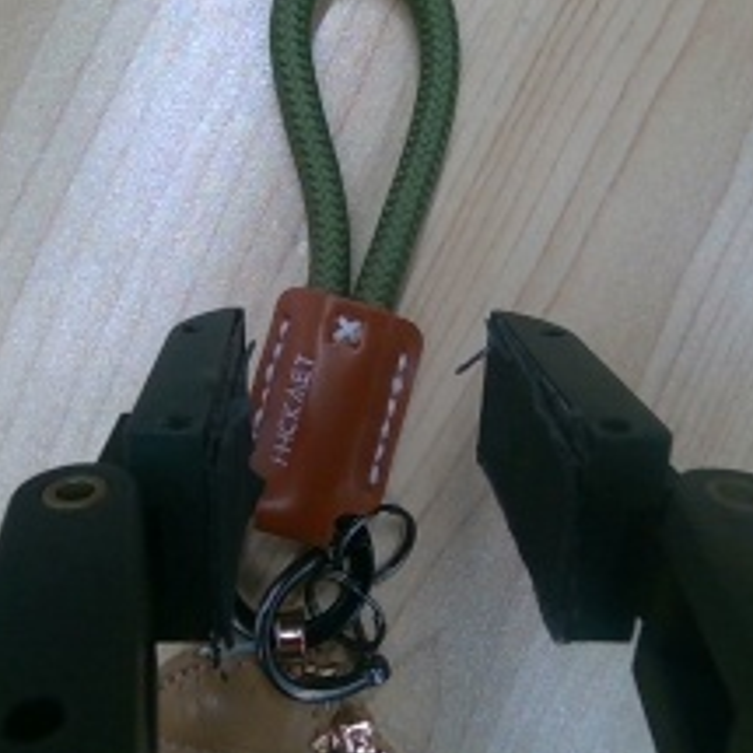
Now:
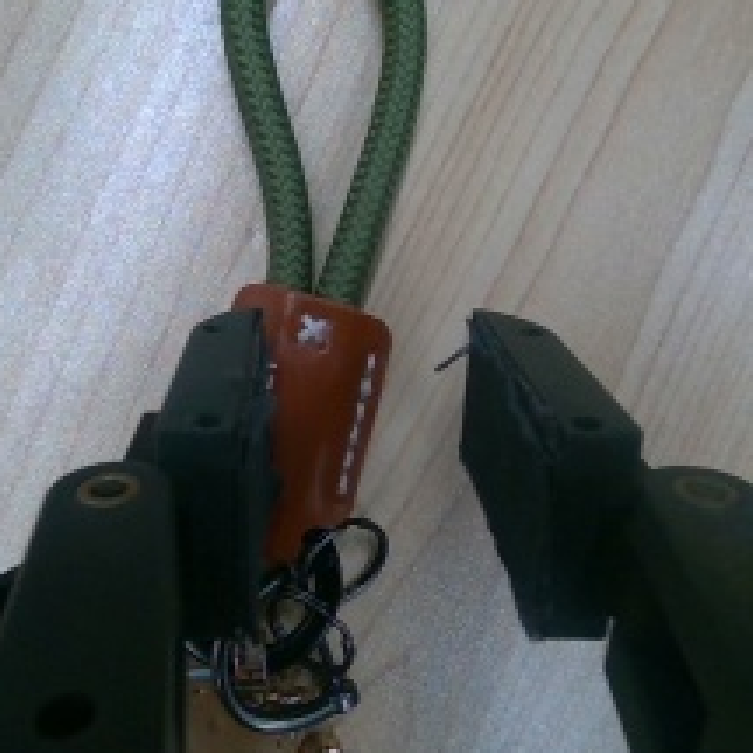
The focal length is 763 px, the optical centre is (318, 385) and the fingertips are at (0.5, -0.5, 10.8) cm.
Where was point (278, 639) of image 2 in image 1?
[314, 616]
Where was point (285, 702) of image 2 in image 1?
[321, 674]
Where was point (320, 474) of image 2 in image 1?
[354, 464]
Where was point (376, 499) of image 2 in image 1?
[409, 488]
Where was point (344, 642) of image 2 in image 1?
[376, 618]
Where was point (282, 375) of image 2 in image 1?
[317, 372]
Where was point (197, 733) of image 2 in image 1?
[235, 706]
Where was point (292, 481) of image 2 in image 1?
[324, 471]
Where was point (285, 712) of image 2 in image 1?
[321, 683]
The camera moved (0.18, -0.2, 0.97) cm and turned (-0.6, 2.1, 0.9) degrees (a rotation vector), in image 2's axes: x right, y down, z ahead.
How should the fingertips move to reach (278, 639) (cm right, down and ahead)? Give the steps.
In image 1: (314, 616)
Lens distortion: small
With the camera's turn undone = (314, 616) rotated by (0.6, -2.1, -0.9) degrees = (290, 608)
Parallax in y = 608 - 639 = -31 px
Pixels from centre = 608 - 385 = 223 px
Depth = (focal length * move down - pixels from centre * move ahead) / parallax = (763 * (-0.2) - 223 * 0.97) / (-31) = (-152.6 - 216.31) / (-31) = -368.91 / (-31) = 11.9 cm
Right of the camera = (x - centre x) * depth / focal length = (278 - 318) * 11.9 / 763 = -0.6 cm
Down from the camera = (y - centre y) * depth / focal length = (639 - 385) * 11.9 / 763 = 4.0 cm
From the fingertips = (right, down, depth) - fingertips = (-0.6, 4.0, 11.9) - (0.5, -0.5, 10.8) = (-1.1, 4.5, 1.1) cm
Between the fingers? no
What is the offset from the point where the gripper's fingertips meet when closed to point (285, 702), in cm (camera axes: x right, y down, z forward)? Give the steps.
In image 1: (321, 674)
Lens distortion: small
With the camera's turn undone = (321, 674) rotated by (0.6, -2.1, -0.9) degrees = (298, 665)
Parallax in y = 665 - 702 = -37 px
Pixels from centre = 665 - 385 = 280 px
Depth = (focal length * move down - pixels from centre * move ahead) / parallax = (763 * (-0.2) - 280 * 0.97) / (-37) = (-152.6 - 271.6) / (-37) = -424.2 / (-37) = 11.5 cm
Right of the camera = (x - centre x) * depth / focal length = (285 - 318) * 11.5 / 763 = -0.5 cm
Down from the camera = (y - centre y) * depth / focal length = (702 - 385) * 11.5 / 763 = 4.8 cm
From the fingertips = (right, down, depth) - fingertips = (-0.5, 4.8, 11.5) - (0.5, -0.5, 10.8) = (-1.0, 5.3, 0.7) cm
Between the fingers? no
